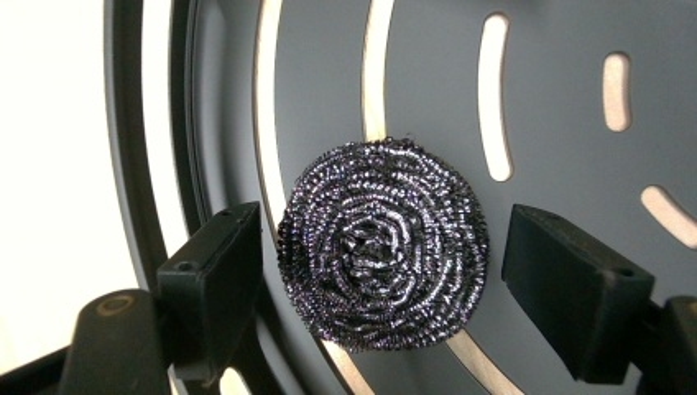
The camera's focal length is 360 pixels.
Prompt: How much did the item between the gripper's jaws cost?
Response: Can't tell from the photo

Prompt: Who's closer to the camera, the point at x=240, y=249 or the point at x=420, y=99? Tell me briefly.
Response: The point at x=240, y=249, I think.

Prompt: For this photo, is the point at x=447, y=283 or the point at x=92, y=227 closer to the camera? Tell me briefly.
Response: The point at x=447, y=283 sits closer.

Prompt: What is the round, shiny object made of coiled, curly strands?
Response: A metal scouring pad

Prompt: How far away does the steel-wool scourer at pixel x=382, y=254 sit from the point where this was shot? Tell me briefly.
Response: 9.1 cm or so.

Prompt: From the camera, how far is the point at x=508, y=109? Tell me briefly.
Response: Close to 12.6 cm.

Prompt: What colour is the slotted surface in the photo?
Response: Dark grey

